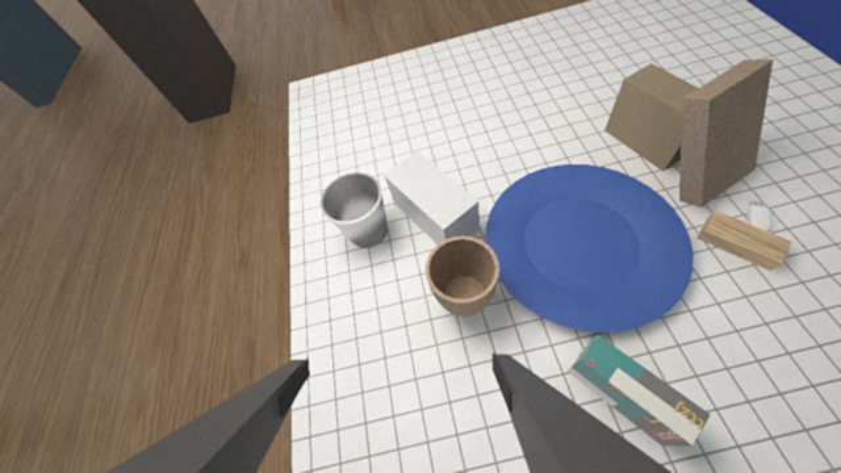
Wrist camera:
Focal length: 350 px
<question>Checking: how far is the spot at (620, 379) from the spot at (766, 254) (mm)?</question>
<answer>221</answer>
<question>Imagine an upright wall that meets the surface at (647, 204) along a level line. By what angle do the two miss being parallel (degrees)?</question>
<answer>81</answer>
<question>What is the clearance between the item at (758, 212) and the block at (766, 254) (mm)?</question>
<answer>7</answer>
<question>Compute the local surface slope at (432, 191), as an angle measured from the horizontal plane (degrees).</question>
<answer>0</answer>
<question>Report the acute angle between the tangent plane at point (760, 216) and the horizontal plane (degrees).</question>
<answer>1</answer>
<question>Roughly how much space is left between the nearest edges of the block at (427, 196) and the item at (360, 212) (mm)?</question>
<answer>17</answer>
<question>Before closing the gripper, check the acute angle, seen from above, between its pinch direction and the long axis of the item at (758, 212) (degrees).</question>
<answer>69</answer>
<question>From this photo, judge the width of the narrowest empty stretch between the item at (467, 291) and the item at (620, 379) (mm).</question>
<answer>90</answer>
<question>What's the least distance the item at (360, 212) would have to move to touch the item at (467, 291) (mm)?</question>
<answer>84</answer>
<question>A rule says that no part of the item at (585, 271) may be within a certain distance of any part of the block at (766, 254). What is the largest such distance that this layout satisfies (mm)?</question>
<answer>15</answer>
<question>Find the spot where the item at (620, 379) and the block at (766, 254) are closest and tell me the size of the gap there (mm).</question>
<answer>184</answer>
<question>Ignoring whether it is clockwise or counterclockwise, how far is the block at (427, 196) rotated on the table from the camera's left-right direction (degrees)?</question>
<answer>50</answer>
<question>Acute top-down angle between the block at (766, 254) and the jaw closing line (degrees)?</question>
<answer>41</answer>
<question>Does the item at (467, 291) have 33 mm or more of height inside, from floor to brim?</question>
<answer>Yes</answer>
